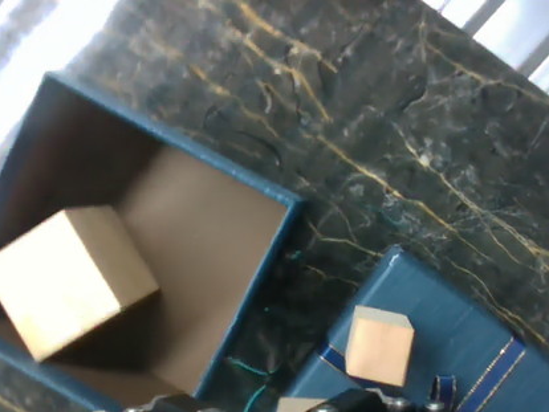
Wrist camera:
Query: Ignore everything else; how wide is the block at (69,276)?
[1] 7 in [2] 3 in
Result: [2] 3 in
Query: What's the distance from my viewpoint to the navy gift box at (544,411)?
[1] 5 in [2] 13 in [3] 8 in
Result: [2] 13 in
